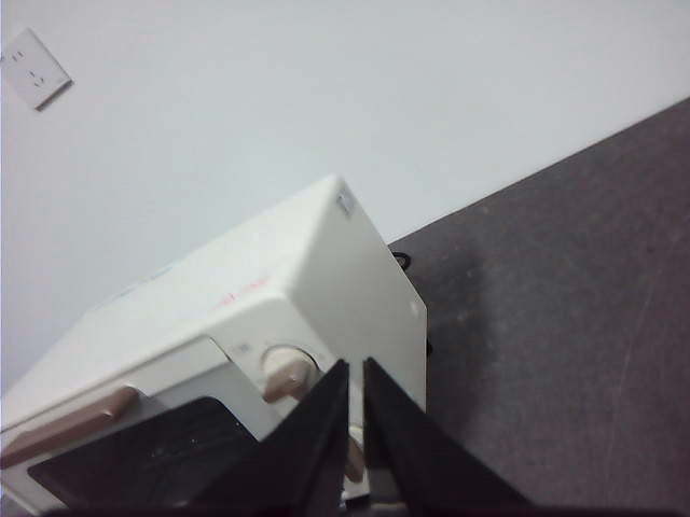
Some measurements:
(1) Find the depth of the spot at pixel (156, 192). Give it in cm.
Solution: About 79.5 centimetres
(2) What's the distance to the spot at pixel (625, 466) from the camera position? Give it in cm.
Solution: About 30.3 centimetres
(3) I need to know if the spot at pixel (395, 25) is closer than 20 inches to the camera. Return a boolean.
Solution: False
